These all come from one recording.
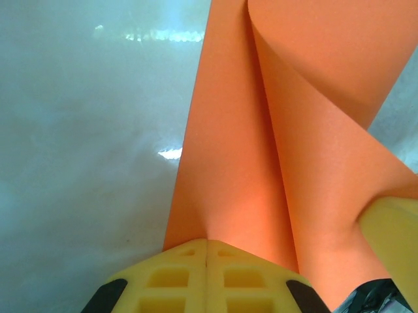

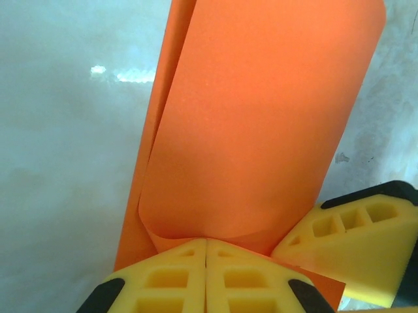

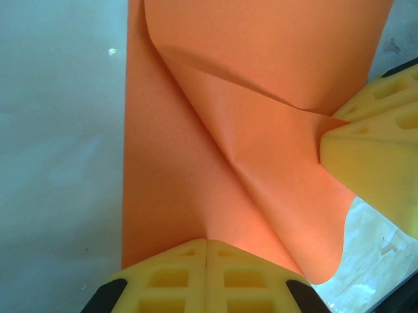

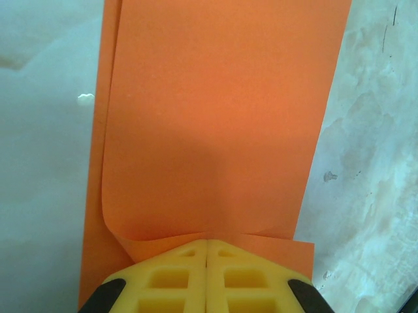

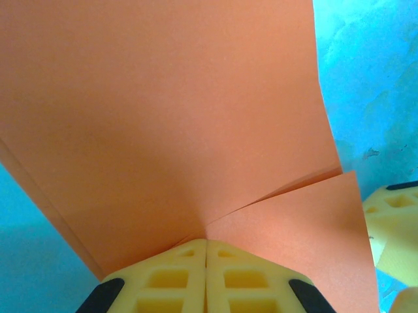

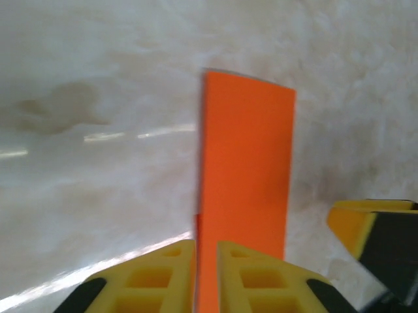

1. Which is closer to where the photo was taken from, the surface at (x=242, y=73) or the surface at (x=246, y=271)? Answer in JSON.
{"result": "surface at (x=246, y=271)"}
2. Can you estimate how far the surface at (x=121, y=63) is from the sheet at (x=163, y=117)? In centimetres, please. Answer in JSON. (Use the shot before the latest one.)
{"result_cm": 1.7}
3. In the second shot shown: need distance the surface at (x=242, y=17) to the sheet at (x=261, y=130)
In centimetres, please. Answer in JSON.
{"result_cm": 3.8}
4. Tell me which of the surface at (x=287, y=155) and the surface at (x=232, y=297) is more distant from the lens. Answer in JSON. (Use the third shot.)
{"result": "surface at (x=287, y=155)"}
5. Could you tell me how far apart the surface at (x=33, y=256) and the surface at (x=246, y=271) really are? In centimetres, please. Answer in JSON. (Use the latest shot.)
{"result_cm": 13.1}
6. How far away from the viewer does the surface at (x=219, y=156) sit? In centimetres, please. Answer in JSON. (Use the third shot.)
{"result_cm": 8.3}
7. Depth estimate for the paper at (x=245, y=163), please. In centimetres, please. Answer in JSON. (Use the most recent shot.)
{"result_cm": 21.0}
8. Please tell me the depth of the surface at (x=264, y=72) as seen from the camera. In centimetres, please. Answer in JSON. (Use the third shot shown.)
{"result_cm": 8.1}
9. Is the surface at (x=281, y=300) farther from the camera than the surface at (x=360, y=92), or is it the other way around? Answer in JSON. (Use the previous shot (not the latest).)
{"result": "surface at (x=360, y=92)"}
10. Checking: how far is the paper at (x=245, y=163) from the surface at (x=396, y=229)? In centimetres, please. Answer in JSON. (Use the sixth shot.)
{"result_cm": 10.7}
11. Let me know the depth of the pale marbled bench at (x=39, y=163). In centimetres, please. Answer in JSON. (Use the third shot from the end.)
{"result_cm": 5.7}
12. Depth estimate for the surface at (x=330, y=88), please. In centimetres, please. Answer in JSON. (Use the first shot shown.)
{"result_cm": 9.6}
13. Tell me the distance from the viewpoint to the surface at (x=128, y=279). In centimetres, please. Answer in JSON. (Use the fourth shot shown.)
{"result_cm": 6.4}
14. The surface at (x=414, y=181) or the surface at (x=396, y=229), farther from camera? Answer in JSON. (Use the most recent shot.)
{"result": "surface at (x=414, y=181)"}
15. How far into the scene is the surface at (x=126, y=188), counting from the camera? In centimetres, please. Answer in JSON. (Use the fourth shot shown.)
{"result_cm": 7.2}
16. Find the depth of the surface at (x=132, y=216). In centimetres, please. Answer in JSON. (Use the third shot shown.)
{"result_cm": 7.5}
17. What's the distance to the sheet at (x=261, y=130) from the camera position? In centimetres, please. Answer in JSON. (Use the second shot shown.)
{"result_cm": 9.3}
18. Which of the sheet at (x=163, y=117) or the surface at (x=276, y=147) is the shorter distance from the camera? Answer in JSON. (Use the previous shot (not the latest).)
{"result": "sheet at (x=163, y=117)"}
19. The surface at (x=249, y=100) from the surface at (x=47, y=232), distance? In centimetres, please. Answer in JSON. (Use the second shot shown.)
{"result_cm": 7.0}
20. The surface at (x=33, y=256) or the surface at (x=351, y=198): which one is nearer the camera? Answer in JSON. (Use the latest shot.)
{"result": "surface at (x=33, y=256)"}
